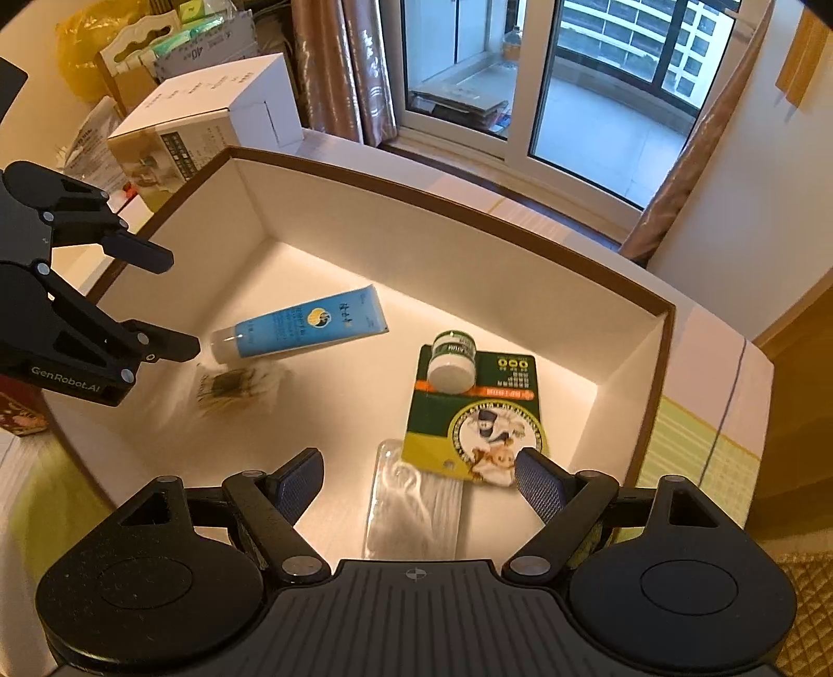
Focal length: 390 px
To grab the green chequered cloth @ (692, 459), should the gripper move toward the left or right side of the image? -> Right
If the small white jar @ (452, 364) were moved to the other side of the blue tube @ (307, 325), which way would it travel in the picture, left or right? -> Left
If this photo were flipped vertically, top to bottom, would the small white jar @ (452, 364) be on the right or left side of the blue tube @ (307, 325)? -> Right
